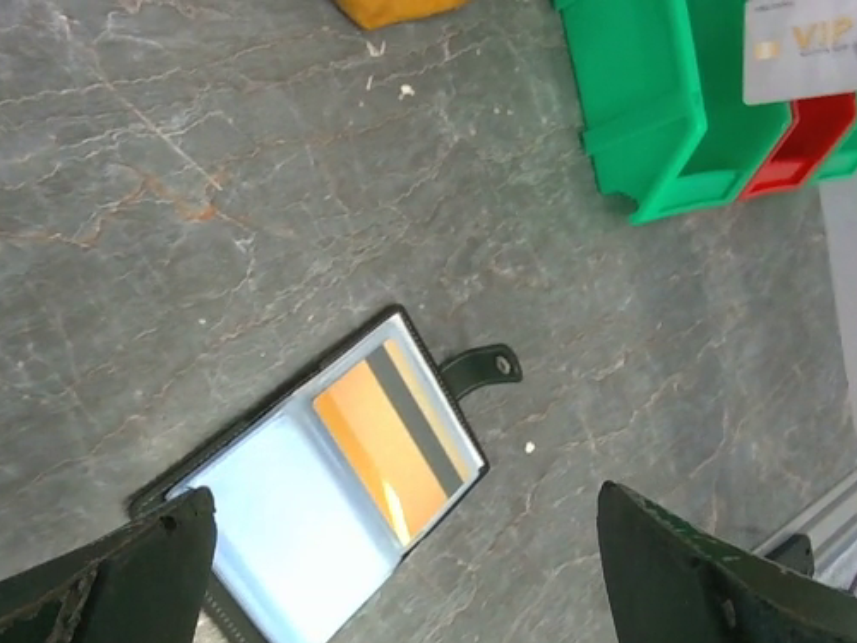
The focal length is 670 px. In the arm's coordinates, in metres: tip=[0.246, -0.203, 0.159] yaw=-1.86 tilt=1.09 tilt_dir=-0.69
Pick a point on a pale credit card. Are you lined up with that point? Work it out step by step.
Pale credit card: pixel (804, 43)
Going straight down, the gripper lands at: (184, 490)
Gap right in the image ≈ 0.285 m
Gap up in the image ≈ 0.236 m
Image right, in the arm's axes = (cos(yaw), sin(yaw)) = (cos(-1.86), sin(-1.86)) = (-0.285, -0.958)
Image up, in the arm's axes = (-sin(yaw), cos(yaw)) = (0.958, -0.285)
Move = gap right × image right + gap up × image up = 0.285 × (-0.285, -0.958) + 0.236 × (0.958, -0.285) = (0.145, -0.340) m
Goal = tip + move = (0.246, -0.203) + (0.145, -0.340) = (0.391, -0.543) m
Distance to move = √(0.145² + (-0.340)²) = 0.370 m
Lined up (within 0.02 m)? 0.370 ≥ 0.02, so no
